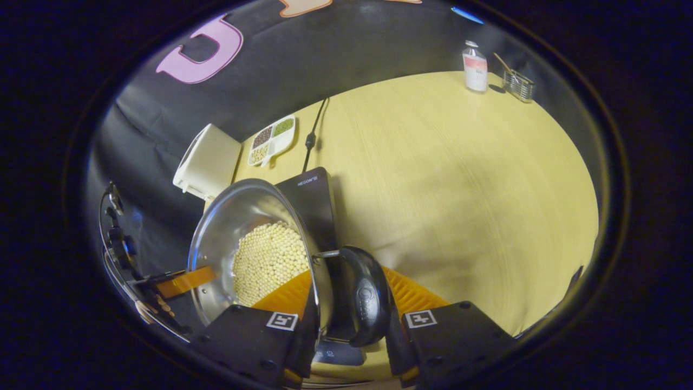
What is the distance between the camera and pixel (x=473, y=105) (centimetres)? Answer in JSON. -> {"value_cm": 25.2}
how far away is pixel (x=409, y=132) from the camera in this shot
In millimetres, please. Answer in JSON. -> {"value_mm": 281}
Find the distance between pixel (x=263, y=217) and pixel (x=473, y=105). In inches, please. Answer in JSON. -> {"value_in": 19.0}
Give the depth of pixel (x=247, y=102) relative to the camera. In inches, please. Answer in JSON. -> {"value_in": 14.0}
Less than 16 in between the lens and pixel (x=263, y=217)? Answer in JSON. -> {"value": true}
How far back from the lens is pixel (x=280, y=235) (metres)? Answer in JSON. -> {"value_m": 0.215}
